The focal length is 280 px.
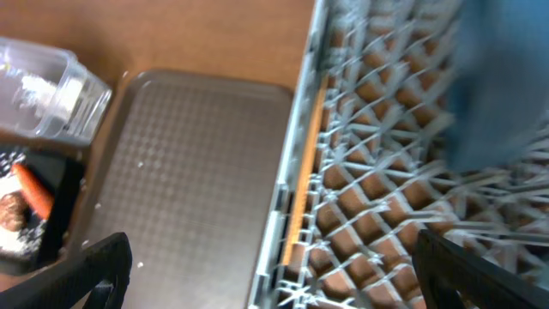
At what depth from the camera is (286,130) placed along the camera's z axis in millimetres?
415

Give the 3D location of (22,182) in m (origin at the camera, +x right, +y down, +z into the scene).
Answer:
(-0.411, 0.049, 0.455)

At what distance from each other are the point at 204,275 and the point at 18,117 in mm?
460

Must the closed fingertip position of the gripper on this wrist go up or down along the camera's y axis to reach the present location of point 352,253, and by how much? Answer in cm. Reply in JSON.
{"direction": "down", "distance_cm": 9.5}

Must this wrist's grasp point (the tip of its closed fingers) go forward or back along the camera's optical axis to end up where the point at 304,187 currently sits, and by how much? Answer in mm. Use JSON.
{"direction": "forward", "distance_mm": 279}

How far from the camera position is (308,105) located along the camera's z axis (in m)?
0.361

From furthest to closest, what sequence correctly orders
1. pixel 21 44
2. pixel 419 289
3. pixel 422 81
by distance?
pixel 21 44, pixel 422 81, pixel 419 289

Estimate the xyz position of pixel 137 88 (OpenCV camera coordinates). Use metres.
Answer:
(-0.232, -0.111, 0.479)

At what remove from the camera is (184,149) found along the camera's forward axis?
43.6 cm

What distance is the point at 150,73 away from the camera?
1.584 ft

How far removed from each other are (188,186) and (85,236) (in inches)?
7.18

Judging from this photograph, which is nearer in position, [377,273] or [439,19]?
[377,273]

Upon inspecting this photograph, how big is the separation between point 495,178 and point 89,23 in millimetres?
722

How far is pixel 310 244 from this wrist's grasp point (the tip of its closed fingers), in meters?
0.289

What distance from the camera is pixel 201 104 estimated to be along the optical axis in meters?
0.451

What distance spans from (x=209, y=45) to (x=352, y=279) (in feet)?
1.389

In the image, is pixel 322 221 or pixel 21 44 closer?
pixel 322 221

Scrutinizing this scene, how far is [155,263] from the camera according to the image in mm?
400

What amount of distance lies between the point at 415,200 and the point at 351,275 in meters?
0.127

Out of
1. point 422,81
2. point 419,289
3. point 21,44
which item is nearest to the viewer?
point 419,289

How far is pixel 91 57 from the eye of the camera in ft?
1.698

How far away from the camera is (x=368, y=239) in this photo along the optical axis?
358 mm

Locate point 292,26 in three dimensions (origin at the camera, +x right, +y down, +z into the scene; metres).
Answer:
(0.035, -0.211, 0.462)

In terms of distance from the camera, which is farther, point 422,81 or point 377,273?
point 422,81

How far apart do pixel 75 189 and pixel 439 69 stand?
584 mm

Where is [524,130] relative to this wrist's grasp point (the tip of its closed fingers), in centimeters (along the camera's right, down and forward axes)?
(18.0, -5.1, 10.2)

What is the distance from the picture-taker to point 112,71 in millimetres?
501
